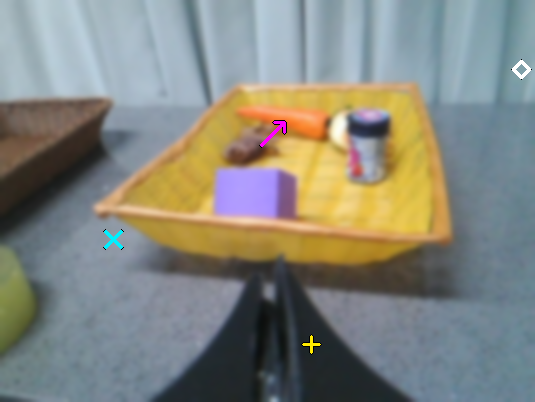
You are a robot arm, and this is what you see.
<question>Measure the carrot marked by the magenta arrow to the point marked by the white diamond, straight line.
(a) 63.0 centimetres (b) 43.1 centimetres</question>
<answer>(b) 43.1 centimetres</answer>
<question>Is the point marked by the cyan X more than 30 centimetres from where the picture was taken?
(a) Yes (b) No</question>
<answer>(a) Yes</answer>
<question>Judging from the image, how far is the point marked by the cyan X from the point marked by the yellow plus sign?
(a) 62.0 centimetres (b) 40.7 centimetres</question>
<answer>(b) 40.7 centimetres</answer>
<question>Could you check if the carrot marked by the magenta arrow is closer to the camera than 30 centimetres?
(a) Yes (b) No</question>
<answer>(b) No</answer>
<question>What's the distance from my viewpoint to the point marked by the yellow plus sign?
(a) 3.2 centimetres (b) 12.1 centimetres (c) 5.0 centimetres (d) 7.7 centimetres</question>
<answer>(d) 7.7 centimetres</answer>
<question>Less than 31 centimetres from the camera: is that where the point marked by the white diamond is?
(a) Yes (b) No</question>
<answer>(b) No</answer>
